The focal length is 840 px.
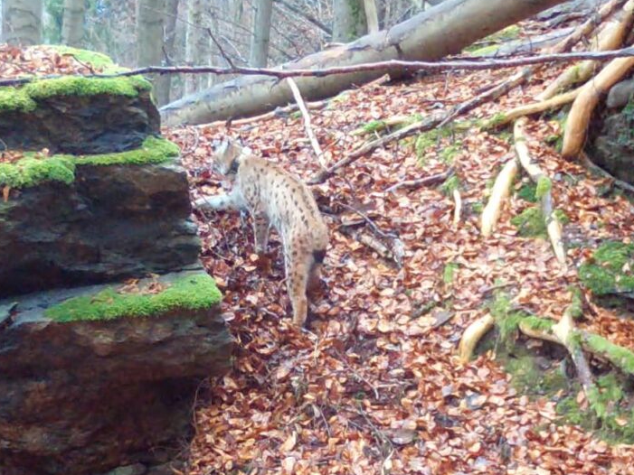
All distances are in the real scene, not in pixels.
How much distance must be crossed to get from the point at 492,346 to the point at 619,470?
5.58ft

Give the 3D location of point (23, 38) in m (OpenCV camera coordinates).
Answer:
(-3.76, -2.55, 11.03)

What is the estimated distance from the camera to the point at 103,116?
280 inches

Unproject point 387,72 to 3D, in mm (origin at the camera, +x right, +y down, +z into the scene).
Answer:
(1030, -2403, 12175)

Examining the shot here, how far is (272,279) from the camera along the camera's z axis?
8.44m

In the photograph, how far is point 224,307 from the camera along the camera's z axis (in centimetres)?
786

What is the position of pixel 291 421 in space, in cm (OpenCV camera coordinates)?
(-21, 156, 709)

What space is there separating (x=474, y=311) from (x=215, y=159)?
3.88 meters

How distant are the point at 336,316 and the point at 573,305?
223cm

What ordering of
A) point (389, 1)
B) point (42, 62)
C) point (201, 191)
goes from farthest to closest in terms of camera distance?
point (389, 1) > point (201, 191) > point (42, 62)

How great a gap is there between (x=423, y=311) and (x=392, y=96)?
4.63m

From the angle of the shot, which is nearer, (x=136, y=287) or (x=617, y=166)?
(x=136, y=287)

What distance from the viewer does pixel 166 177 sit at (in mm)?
7011

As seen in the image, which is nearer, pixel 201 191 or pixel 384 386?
pixel 384 386

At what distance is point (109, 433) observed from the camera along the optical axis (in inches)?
279

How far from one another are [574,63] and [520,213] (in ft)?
8.26

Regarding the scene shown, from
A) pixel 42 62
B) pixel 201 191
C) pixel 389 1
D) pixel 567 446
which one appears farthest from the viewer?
pixel 389 1

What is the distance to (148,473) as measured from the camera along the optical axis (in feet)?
23.6

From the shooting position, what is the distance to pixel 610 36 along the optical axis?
9.00m

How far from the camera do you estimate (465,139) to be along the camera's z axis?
9779mm

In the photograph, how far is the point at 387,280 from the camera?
8293 mm

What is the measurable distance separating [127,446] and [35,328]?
143cm

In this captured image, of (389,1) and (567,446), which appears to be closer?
(567,446)
